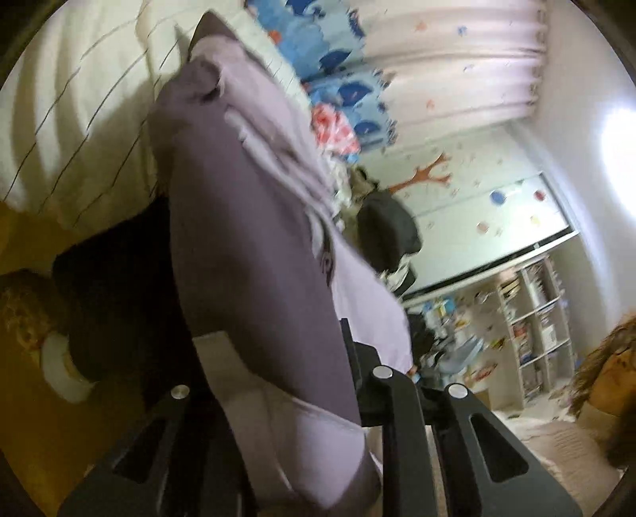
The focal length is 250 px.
[INFO] foreground pick, the spot at x=467, y=214 vs the spot at x=297, y=62: spot at x=297, y=62
[INFO] the spot at x=378, y=131 depth (from camera) (meters): 1.62
[INFO] camera-to-spot at x=477, y=374 distance (meters): 1.81
[INFO] distance camera to the spot at x=479, y=374 (meters): 1.80
